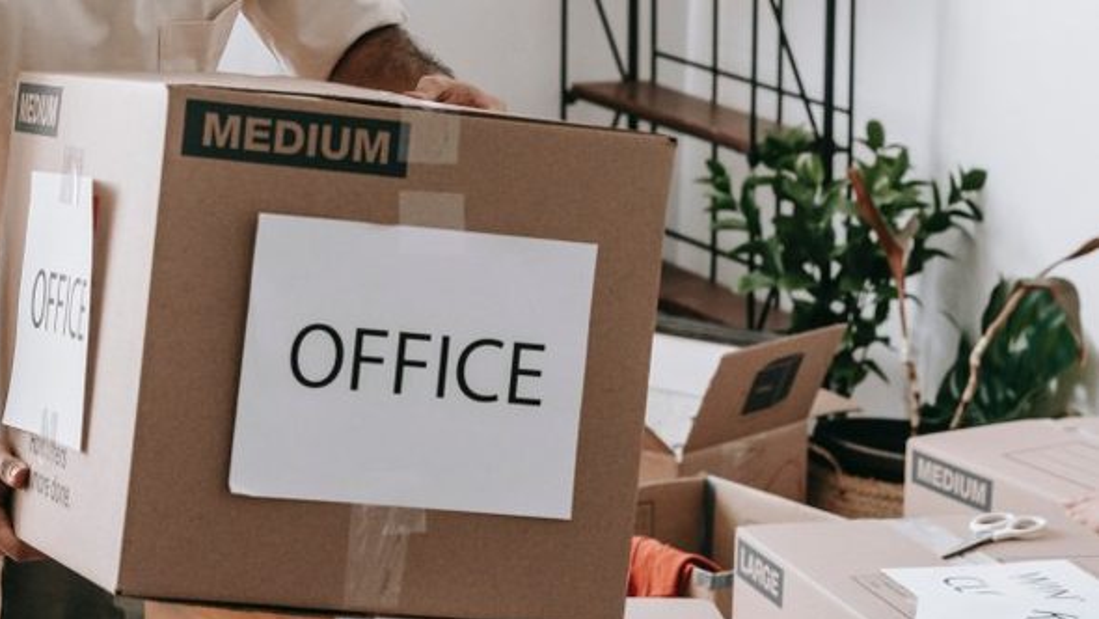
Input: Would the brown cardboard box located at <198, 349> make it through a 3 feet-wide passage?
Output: Yes
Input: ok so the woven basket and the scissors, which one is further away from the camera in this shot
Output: woven basket
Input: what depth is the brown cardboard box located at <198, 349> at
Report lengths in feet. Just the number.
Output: 8.1
